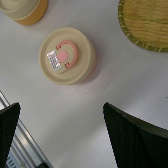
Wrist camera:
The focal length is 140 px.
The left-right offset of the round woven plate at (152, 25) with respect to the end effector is 17.7 cm right.
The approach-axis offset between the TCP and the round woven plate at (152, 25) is 18.3 cm.
